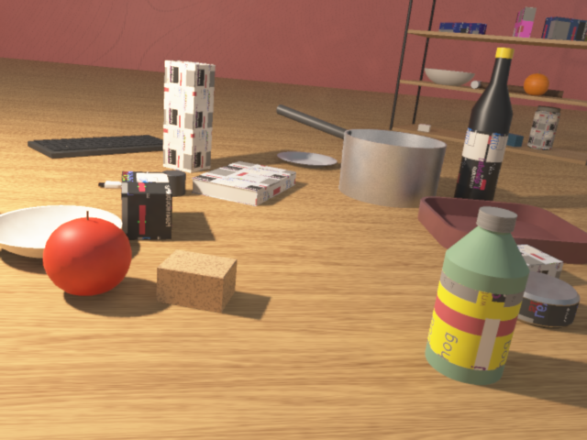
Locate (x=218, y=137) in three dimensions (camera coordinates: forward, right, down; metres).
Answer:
(1.471, -0.215, -0.236)

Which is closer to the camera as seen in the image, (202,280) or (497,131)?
(202,280)

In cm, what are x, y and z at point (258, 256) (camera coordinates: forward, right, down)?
(66.5, -4.6, 4.7)

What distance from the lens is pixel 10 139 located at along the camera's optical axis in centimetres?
117.6

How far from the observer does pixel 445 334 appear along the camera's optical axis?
17.46 inches

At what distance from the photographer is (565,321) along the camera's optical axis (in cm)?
55.0

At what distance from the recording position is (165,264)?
51.8cm

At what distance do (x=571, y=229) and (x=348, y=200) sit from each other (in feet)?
1.238

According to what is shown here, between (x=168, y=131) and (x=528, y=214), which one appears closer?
(x=528, y=214)

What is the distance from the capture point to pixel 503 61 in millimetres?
938

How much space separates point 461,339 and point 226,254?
12.93 inches

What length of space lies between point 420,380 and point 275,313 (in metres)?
0.160

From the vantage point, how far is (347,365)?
1.476 ft

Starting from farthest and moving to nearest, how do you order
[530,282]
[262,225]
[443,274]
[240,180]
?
[240,180] > [262,225] > [530,282] > [443,274]

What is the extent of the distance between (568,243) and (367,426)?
51.8cm

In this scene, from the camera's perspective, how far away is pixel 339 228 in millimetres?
805

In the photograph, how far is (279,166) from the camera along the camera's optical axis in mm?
1192
